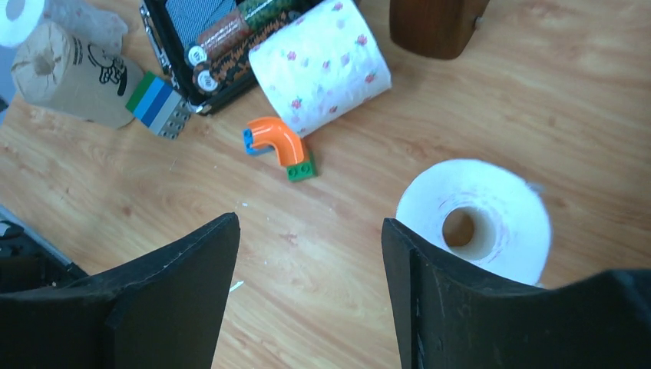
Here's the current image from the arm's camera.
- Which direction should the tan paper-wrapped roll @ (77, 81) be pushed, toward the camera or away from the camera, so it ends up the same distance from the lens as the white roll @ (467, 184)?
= toward the camera
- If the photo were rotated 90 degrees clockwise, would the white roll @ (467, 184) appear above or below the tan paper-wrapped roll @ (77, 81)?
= below
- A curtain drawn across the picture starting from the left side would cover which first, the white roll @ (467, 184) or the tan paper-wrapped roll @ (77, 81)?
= the tan paper-wrapped roll
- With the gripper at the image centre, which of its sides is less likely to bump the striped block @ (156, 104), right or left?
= right
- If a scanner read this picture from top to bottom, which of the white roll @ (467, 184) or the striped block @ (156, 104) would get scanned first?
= the striped block
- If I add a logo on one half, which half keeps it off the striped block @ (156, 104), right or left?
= right
